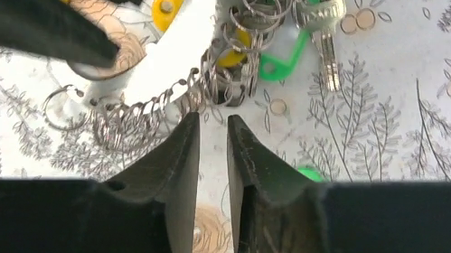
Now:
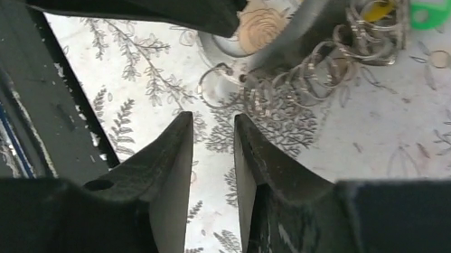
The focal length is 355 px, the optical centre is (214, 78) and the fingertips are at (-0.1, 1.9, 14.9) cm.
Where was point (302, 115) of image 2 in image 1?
[151, 142]
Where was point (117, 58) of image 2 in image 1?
out of view
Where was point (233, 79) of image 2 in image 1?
[83, 101]
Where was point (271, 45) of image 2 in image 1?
[127, 72]
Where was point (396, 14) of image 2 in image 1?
[248, 64]
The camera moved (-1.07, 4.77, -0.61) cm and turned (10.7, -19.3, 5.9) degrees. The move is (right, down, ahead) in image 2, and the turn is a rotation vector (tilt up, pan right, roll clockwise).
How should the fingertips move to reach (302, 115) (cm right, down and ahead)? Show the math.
In image 1: (151, 142)
Lens distortion: small
Without the rotation = (151, 142) rotated by (-10.7, 19.3, -5.9) degrees = (283, 214)
Shift in y = 214 - 115 = 99 px
Pixels from centre = 214 - 78 = 136 px
Depth = (focal length * move down - pixels from centre * move ahead) / shift = (355 * 4.77 - 136 * (-0.61)) / 99 = (1693.35 - (-82.96)) / 99 = 1776.31 / 99 = 17.9 cm
Right of the camera = (x - centre x) * depth / focal length = (302 - 214) * 17.9 / 355 = 4.4 cm
Down from the camera = (y - centre y) * depth / focal length = (115 - 78) * 17.9 / 355 = 1.9 cm
From the fingertips = (right, down, depth) - fingertips = (4.4, 1.9, 17.9) - (-0.1, 1.9, 14.9) = (4.5, 0.0, 3.0) cm
If I closed now, would that point be between the fingertips? no
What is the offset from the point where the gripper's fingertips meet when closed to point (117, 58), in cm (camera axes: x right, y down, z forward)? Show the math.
In image 1: out of view, so can't triangulate
Depth by eye ~ 21.1 cm
Right of the camera = (x - centre x) * depth / focal length = (117 - 214) * 21.1 / 355 = -5.8 cm
Down from the camera = (y - centre y) * depth / focal length = (58 - 78) * 21.1 / 355 = -1.2 cm
From the fingertips = (right, down, depth) - fingertips = (-5.8, -1.2, 21.1) - (-0.1, 1.9, 14.9) = (-5.7, -3.1, 6.2) cm
If I closed now, would that point be between the fingertips? no
